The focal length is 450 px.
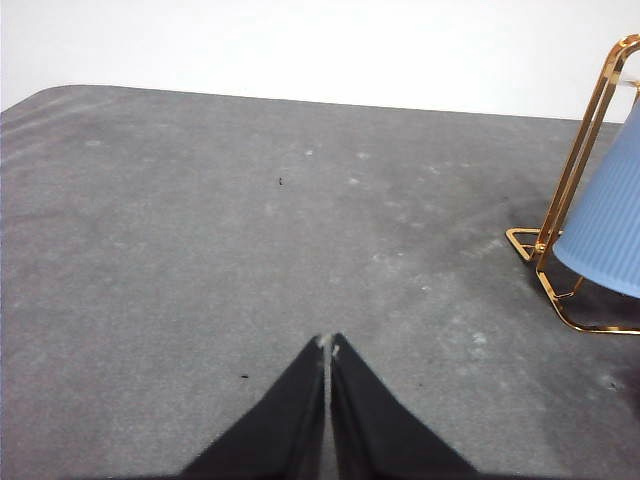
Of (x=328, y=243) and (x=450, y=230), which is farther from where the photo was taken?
(x=450, y=230)

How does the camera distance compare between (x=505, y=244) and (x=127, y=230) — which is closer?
(x=127, y=230)

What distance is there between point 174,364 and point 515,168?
456 mm

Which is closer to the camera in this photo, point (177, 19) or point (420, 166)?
point (420, 166)

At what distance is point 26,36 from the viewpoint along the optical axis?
0.654 meters

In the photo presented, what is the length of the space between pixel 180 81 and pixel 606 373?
0.655m

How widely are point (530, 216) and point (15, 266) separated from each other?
1.459 ft

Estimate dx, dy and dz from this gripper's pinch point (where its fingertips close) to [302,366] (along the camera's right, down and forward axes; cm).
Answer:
(-0.7, -0.2, -2.2)

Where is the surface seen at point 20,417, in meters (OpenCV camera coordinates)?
(-0.155, 0.089, 0.229)

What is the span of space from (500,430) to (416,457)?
0.204 metres

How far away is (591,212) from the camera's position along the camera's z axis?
29.1cm

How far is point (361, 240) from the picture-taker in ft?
1.284

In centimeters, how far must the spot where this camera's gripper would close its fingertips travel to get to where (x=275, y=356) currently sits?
16.0

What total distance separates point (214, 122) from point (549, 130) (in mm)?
491

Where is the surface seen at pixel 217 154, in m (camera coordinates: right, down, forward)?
(-0.126, -0.099, 0.520)

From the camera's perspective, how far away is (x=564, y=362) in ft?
0.952

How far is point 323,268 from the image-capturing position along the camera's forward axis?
0.352 m

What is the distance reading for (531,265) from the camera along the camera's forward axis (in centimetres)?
37.9

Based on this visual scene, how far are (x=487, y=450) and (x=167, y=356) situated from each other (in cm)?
18.4

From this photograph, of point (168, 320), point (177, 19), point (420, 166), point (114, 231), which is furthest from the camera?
point (177, 19)

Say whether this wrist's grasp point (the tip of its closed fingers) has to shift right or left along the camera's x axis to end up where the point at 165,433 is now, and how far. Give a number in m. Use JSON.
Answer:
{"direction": "left", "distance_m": 0.082}

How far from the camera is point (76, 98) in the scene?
642mm

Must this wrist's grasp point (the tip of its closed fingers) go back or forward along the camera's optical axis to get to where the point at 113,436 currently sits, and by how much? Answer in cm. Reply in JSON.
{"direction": "forward", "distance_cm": 10.2}

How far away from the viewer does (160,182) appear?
17.71 inches

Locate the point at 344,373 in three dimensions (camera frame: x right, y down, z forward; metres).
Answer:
(0.004, 0.029, 0.097)

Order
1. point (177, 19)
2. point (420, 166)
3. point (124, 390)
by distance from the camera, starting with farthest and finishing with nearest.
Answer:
point (177, 19) > point (420, 166) > point (124, 390)

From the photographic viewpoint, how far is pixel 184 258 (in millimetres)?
350
